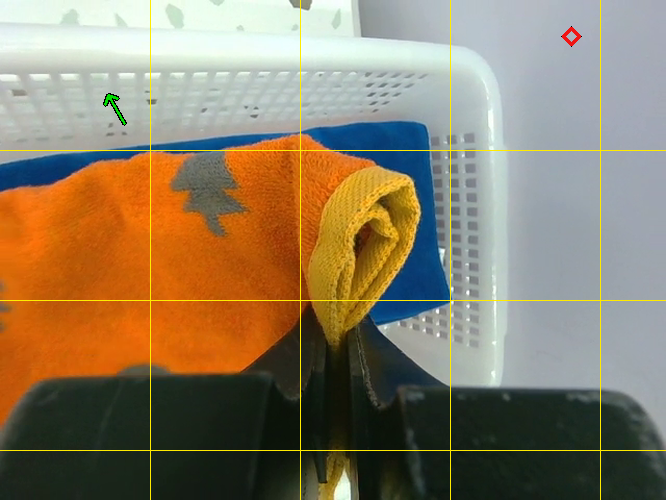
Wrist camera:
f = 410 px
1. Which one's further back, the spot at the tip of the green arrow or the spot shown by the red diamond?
the spot shown by the red diamond
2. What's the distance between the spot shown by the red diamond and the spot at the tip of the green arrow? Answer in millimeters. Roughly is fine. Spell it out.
two hundred forty-five millimetres
